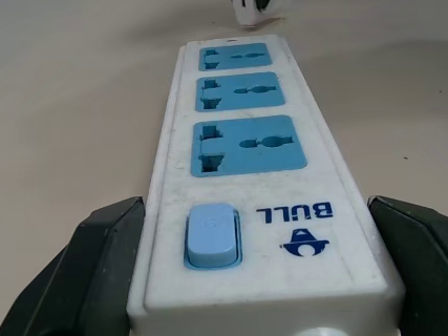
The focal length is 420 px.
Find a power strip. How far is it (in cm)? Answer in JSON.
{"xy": [263, 271], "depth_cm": 8.5}
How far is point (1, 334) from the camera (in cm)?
6.2
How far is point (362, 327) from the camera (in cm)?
8.2
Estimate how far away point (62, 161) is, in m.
0.20
